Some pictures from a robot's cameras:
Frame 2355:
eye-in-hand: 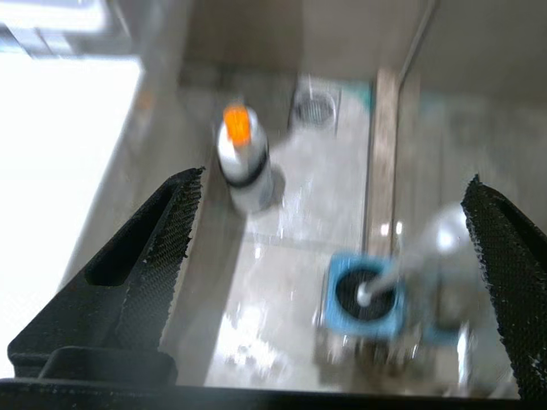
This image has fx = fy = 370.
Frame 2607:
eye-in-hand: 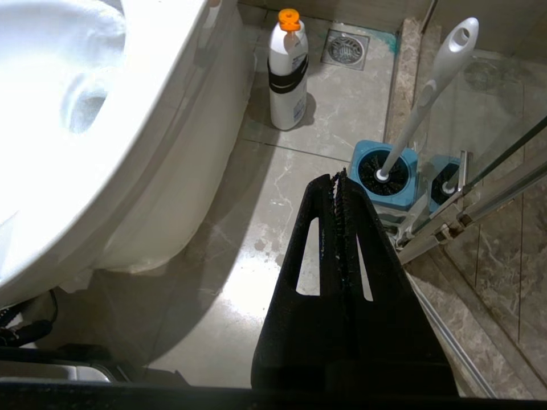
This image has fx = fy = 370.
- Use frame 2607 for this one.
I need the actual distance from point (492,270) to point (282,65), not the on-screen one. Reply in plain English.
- 20.6 inches or so.
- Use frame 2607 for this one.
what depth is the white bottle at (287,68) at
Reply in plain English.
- Approximately 23.6 inches.
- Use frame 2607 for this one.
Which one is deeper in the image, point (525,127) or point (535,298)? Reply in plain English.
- Point (535,298) is deeper.
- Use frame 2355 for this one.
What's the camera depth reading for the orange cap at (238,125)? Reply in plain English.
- Roughly 17.3 inches.
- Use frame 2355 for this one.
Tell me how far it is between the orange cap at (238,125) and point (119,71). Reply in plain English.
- Approximately 6.3 inches.
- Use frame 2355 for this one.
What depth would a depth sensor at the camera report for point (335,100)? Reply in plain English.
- The depth is 30.0 inches.
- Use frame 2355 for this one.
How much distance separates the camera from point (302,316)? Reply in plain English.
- Maybe 24.6 inches.
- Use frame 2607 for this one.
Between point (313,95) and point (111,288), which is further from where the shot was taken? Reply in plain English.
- Point (313,95) lies farther out.
